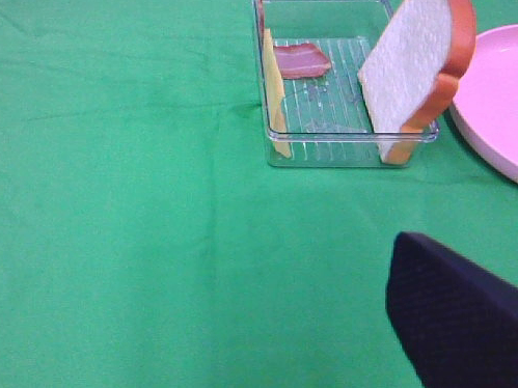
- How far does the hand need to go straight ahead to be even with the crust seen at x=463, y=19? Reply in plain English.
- Ignoring sideways offset, the crust seen at x=463, y=19 is ahead of the fingertips along the tool axis by 260 mm.
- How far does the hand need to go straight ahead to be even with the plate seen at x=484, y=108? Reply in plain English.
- Ignoring sideways offset, the plate is ahead of the fingertips along the tool axis by 342 mm.
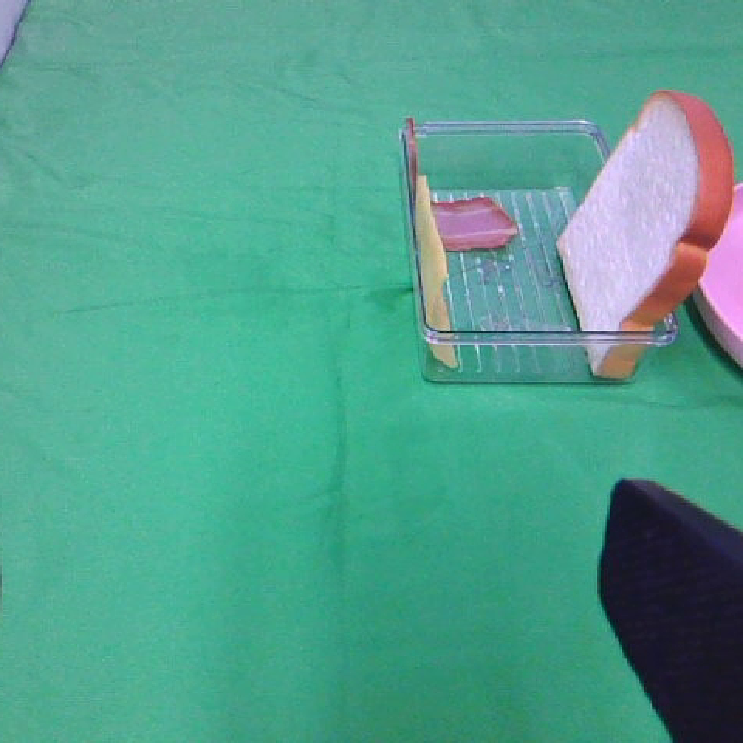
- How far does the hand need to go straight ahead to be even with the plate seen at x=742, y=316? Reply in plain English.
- Ignoring sideways offset, the plate is ahead of the fingertips along the tool axis by 326 mm.
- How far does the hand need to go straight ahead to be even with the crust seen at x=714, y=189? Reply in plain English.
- Ignoring sideways offset, the crust seen at x=714, y=189 is ahead of the fingertips along the tool axis by 252 mm.
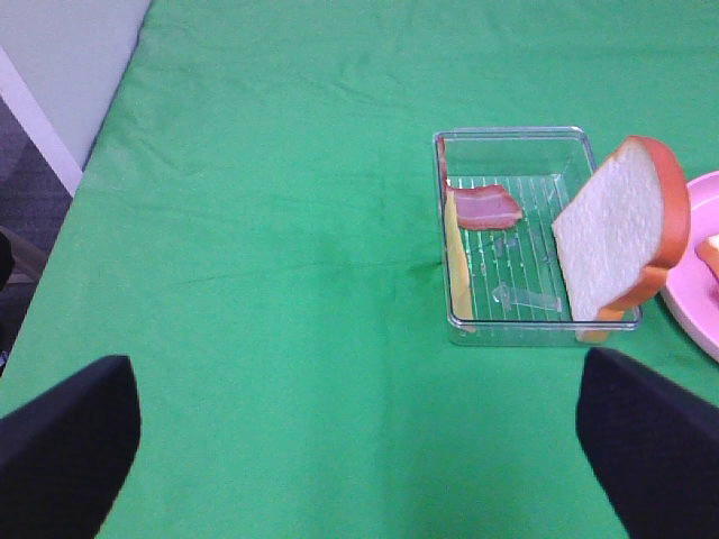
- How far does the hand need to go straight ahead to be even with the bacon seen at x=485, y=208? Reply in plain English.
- Ignoring sideways offset, the bacon seen at x=485, y=208 is ahead of the fingertips along the tool axis by 372 mm.
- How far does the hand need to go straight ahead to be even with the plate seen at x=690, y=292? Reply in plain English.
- Ignoring sideways offset, the plate is ahead of the fingertips along the tool axis by 292 mm.
